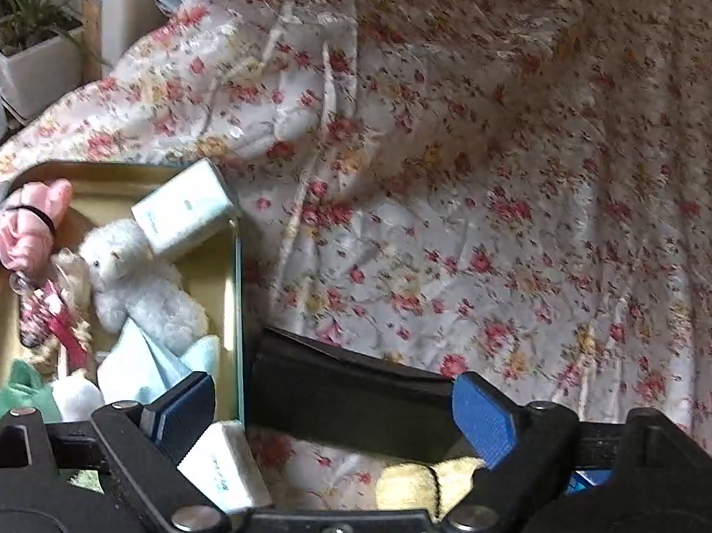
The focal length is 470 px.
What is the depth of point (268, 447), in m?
0.318
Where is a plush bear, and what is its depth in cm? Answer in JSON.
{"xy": [138, 282], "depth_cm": 30.9}
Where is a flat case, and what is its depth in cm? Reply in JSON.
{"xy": [346, 395], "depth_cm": 30.6}
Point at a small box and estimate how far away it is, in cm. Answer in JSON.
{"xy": [185, 216], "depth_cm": 33.3}
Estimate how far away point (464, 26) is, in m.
0.549
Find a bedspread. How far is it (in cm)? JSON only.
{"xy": [523, 175], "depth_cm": 52.0}
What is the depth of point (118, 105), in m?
0.382
